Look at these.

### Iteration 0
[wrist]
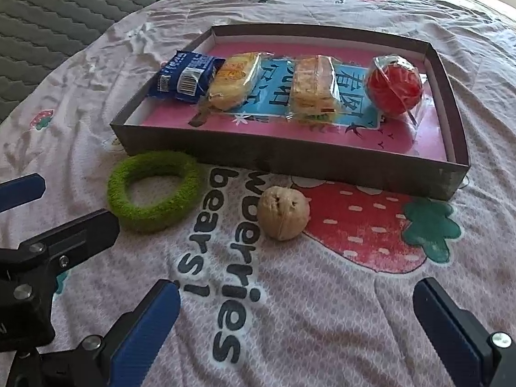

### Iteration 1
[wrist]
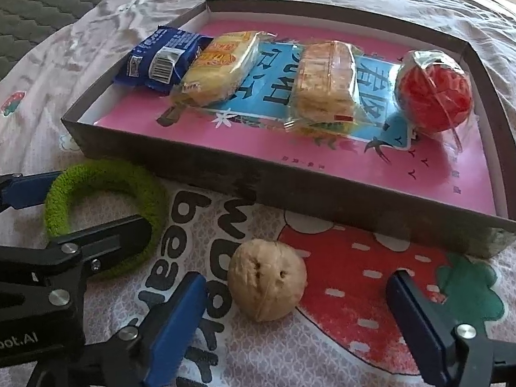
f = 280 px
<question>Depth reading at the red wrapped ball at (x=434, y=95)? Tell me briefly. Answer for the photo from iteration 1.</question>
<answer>Depth: 5.2 inches.</answer>
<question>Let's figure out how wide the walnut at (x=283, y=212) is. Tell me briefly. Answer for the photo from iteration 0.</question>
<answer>Best guess: 1.2 inches.</answer>
